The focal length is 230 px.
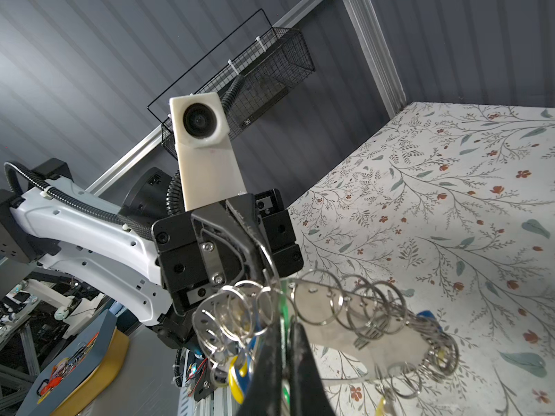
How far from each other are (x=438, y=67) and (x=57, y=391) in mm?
1228

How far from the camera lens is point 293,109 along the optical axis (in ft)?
2.269

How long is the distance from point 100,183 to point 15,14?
0.351 metres

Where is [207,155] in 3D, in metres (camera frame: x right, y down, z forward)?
(-0.051, -0.036, 0.173)

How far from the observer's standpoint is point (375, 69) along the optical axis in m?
0.698

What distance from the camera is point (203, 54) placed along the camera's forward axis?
0.586 m

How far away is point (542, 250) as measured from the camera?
270 millimetres

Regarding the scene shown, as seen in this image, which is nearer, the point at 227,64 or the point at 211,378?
the point at 211,378

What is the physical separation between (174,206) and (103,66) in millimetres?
542

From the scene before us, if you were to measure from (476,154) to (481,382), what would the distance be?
35.8 centimetres

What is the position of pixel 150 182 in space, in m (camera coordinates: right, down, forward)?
(-0.124, -0.024, 0.234)

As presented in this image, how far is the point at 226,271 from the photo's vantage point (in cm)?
15.9

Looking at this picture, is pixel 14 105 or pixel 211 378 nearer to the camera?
pixel 211 378

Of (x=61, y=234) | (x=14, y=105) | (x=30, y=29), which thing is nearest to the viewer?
(x=61, y=234)

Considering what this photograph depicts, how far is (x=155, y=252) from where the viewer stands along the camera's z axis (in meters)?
0.292

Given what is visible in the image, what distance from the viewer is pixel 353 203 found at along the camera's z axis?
0.546 m

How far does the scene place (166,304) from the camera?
432 mm
